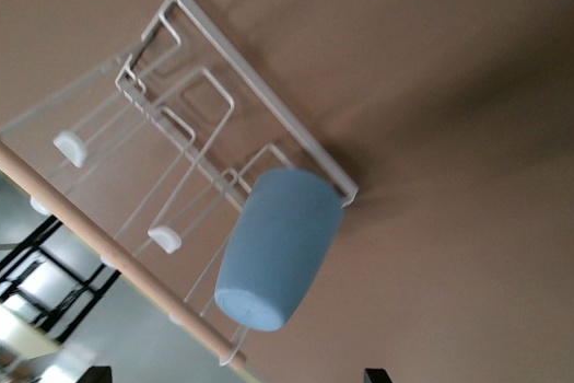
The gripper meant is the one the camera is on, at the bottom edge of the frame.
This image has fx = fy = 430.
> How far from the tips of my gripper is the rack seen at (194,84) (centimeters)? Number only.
28.6
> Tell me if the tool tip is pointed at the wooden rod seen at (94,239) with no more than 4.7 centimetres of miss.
no
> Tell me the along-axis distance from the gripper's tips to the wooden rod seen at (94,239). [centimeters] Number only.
12.5
